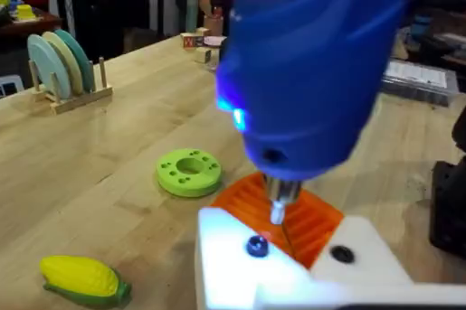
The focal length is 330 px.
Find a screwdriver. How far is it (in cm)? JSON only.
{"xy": [305, 82], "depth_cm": 8.1}
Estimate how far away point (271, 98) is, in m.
0.09
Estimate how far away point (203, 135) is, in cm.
55.4
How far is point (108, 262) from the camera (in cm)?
34.2
